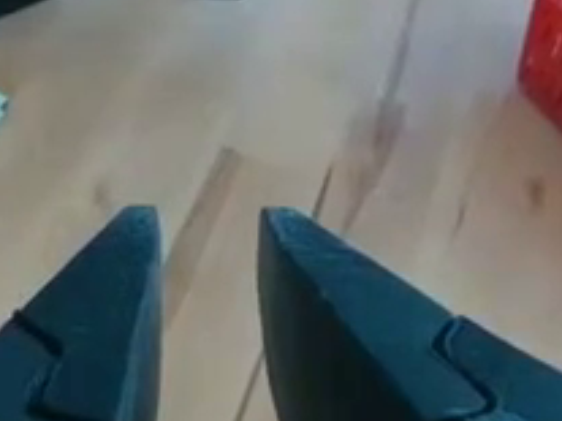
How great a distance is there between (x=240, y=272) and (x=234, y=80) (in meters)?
0.10

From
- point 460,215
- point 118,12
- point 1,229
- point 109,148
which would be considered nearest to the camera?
point 1,229

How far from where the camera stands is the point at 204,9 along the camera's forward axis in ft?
1.38

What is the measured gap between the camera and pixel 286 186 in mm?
363

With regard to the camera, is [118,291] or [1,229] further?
[1,229]

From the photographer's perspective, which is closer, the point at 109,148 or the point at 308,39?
the point at 109,148

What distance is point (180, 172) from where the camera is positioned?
0.35 metres

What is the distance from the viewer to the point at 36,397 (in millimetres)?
63

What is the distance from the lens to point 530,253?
0.37 meters

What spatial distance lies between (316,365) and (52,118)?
0.29m

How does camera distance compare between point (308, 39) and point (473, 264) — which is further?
point (308, 39)

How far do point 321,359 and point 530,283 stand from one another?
0.961 feet

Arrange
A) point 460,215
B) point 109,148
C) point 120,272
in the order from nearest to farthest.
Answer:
point 120,272
point 109,148
point 460,215

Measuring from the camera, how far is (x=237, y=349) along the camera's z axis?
311 mm

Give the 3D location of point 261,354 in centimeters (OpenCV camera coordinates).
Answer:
(-0.8, 4.8, 31.2)

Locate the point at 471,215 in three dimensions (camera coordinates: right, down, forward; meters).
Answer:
(0.075, 0.001, 0.376)

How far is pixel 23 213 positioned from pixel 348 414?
0.871 feet

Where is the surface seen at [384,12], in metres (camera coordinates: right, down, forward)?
(0.051, -0.100, 0.449)

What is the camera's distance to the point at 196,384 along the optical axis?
0.30 meters

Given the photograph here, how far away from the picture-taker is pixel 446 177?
15.21 inches

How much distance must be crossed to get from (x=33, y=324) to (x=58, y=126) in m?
0.29

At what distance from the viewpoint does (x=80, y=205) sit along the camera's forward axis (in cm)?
33.1
